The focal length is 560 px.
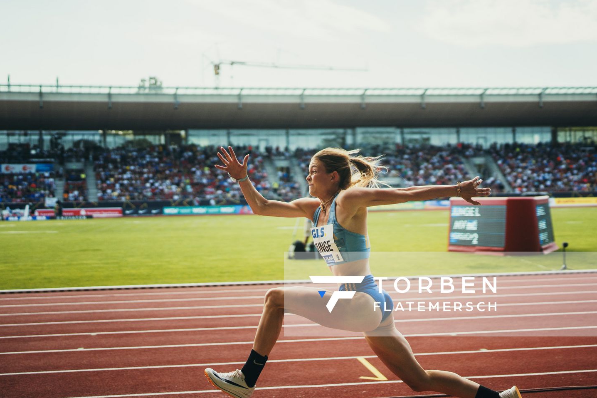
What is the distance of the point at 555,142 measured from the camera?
60485mm

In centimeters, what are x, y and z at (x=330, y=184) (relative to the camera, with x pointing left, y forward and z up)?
(-22, 392, 10)

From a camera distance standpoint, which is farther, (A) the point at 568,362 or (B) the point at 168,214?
(B) the point at 168,214

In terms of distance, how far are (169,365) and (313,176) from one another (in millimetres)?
3595

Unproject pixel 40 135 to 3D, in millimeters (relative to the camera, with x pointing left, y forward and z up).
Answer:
(24368, 52057, 5998)

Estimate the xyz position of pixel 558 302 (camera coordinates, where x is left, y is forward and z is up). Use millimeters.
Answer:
(-4387, 9610, -1742)

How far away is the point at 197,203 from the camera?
43237mm

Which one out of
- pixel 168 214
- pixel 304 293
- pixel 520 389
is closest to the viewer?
pixel 304 293

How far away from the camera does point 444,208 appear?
141 feet

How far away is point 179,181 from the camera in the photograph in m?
49.8

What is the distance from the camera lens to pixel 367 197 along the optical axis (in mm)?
3611

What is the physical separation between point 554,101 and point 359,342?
174 ft

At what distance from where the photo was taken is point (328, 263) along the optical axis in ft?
12.4

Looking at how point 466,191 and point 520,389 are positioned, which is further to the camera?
point 520,389

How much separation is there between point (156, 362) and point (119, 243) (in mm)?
15075

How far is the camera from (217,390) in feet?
18.3

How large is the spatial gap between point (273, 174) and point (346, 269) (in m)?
50.5

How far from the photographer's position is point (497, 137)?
60529 millimetres

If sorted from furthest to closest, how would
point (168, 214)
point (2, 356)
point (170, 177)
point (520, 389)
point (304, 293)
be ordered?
point (170, 177)
point (168, 214)
point (2, 356)
point (520, 389)
point (304, 293)

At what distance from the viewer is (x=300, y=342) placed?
7.30m

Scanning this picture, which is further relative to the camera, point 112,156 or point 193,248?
point 112,156

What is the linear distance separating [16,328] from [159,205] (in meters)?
34.8

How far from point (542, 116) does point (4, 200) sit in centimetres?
4997
